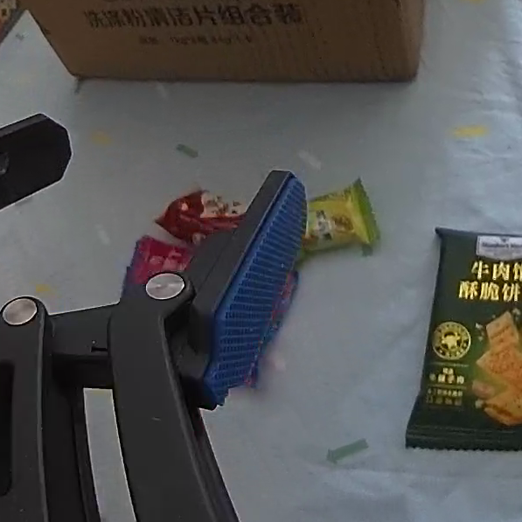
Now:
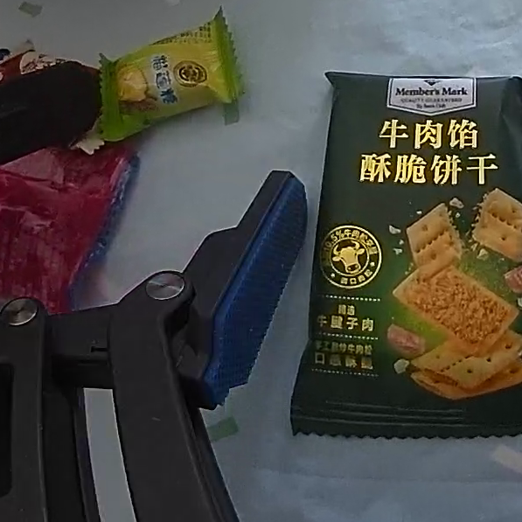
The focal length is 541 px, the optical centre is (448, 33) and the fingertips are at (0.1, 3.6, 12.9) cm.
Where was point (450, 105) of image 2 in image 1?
[515, 254]
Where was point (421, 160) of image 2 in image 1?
[496, 286]
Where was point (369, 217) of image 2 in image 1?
[463, 318]
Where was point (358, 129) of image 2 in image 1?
[458, 266]
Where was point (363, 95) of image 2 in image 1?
[460, 245]
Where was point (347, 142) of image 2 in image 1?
[450, 274]
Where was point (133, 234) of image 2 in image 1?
[295, 326]
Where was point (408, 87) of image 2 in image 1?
[489, 242]
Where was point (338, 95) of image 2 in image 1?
[444, 244]
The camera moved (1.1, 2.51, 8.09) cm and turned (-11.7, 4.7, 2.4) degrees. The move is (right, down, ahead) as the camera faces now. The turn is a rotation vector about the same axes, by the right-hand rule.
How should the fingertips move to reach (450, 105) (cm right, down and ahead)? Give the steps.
Match in image 1: (515, 254)
Lens distortion: too large to triangulate
Estimated depth: about 12.3 cm
Right of the camera = (x - centre x) * depth / focal length = (450 - 448) * 12.3 / 541 = 0.0 cm
Down from the camera = (y - centre y) * depth / focal length = (105 - 33) * 12.3 / 541 = 1.6 cm
Offset = (right, down, depth) - fingertips = (0.0, 1.6, 12.3) - (0.1, 3.6, 12.9) = (-0.1, -2.0, -0.6) cm
If I closed now, would that point be between the fingertips? no
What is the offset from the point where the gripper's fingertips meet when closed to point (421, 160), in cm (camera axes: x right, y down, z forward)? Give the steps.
Match in image 1: (496, 286)
Lens distortion: too large to triangulate
Estimated depth: about 11.7 cm
Right of the camera = (x - centre x) * depth / focal length = (421 - 448) * 11.7 / 541 = -0.6 cm
Down from the camera = (y - centre y) * depth / focal length = (160 - 33) * 11.7 / 541 = 2.7 cm
Offset = (right, down, depth) - fingertips = (-0.6, 2.7, 11.7) - (0.1, 3.6, 12.9) = (-0.7, -0.9, -1.2) cm
If I closed now, would that point be between the fingertips? maybe
